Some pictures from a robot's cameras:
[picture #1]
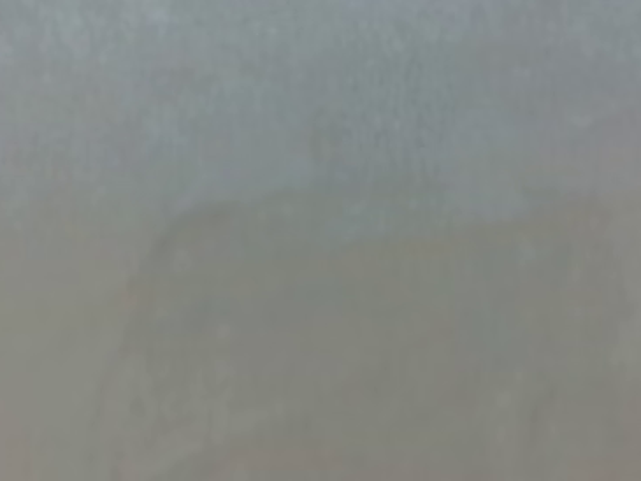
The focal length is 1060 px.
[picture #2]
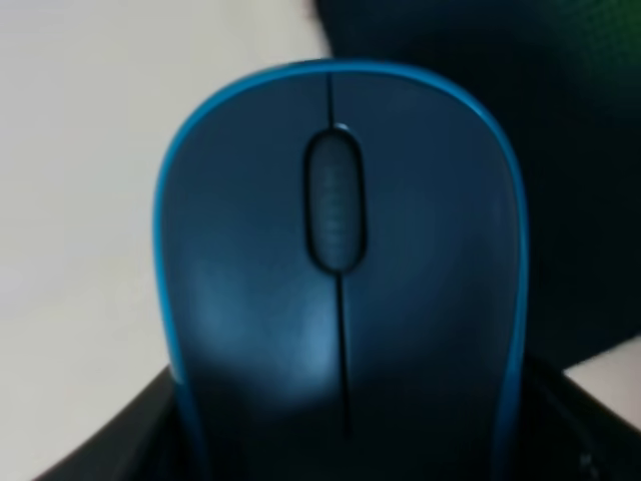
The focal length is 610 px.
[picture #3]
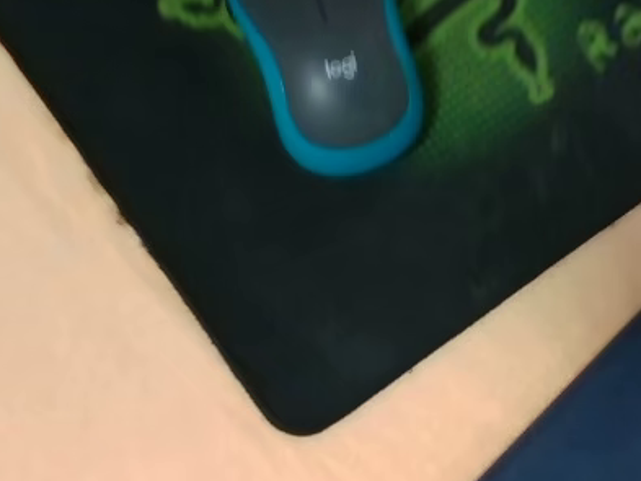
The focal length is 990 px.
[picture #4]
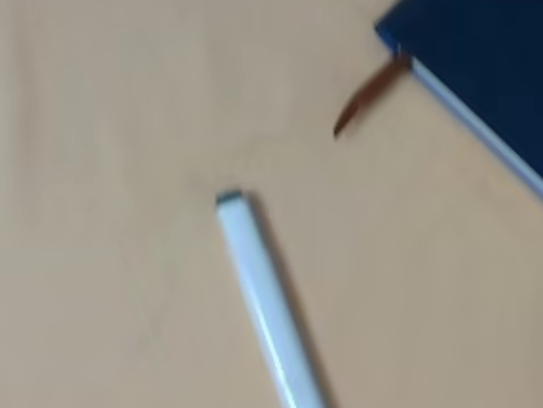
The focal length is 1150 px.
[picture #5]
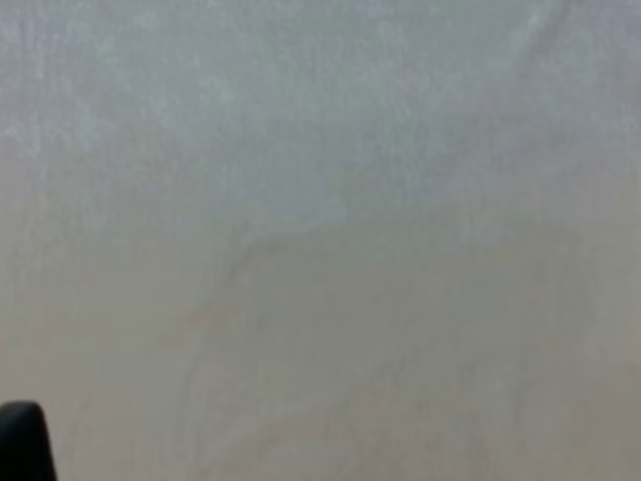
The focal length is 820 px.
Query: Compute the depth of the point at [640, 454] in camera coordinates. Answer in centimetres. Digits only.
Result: 34.9
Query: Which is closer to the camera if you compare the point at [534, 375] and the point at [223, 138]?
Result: point at [534, 375]
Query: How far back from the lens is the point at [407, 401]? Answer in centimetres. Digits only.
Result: 36.8
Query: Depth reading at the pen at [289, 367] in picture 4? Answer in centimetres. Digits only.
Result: 46.1
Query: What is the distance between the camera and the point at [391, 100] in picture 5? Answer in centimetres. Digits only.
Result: 46.0
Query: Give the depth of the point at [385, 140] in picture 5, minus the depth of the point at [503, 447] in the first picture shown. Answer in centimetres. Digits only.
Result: 8.2
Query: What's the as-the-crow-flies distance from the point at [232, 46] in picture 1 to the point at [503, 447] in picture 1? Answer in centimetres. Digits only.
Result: 20.3
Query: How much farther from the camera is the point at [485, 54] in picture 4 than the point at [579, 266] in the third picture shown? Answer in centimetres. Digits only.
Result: 9.9
